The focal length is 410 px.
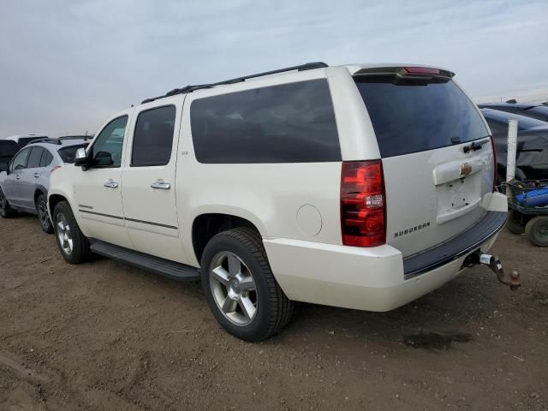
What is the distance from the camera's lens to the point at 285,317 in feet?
9.77

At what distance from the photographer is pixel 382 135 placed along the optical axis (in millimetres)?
2436

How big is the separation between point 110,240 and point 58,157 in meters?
3.15

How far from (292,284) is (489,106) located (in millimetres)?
7023

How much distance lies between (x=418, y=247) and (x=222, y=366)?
158 cm

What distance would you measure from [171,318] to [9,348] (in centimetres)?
129

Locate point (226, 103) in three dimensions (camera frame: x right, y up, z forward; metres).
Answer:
(-0.36, 0.78, 3.15)

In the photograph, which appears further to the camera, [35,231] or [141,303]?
[35,231]

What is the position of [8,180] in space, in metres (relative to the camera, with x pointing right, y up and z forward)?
(-5.55, 0.53, 8.58)

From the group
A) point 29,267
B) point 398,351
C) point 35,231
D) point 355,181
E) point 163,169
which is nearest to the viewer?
point 355,181

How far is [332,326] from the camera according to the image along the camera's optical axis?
3.36m

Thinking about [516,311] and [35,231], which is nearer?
[516,311]

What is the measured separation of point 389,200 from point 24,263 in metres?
5.33

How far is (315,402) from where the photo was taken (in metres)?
2.49

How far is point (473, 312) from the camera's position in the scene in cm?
342

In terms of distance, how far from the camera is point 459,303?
141 inches

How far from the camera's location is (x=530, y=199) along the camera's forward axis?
195 inches

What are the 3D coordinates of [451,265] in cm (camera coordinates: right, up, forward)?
(116, -39, 268)

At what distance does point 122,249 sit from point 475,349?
11.5ft

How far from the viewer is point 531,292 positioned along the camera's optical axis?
3.70 m

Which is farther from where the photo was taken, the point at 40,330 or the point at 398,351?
the point at 40,330

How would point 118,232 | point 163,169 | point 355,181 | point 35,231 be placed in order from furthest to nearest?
point 35,231 > point 118,232 > point 163,169 > point 355,181

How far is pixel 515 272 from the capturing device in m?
2.76
